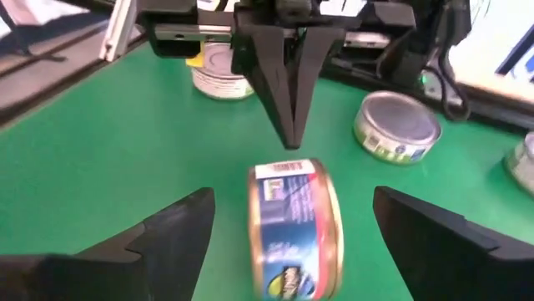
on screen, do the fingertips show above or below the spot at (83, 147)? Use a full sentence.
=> The fingertips appear below the spot at (83, 147) in the image.
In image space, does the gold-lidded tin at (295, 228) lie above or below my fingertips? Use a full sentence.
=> In the camera image, the gold-lidded tin at (295, 228) is below the fingertips.
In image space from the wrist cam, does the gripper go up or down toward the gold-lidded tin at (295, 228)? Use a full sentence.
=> The gripper, to aim squarely at the gold-lidded tin at (295, 228), must move in the image down.
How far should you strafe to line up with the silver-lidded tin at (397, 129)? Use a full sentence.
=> To be in line with the silver-lidded tin at (397, 129), the fingertips should slide 0.115 metres right.
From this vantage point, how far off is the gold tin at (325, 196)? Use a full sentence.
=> The estimated depth of the gold tin at (325, 196) from the camera is 0.132 metres.
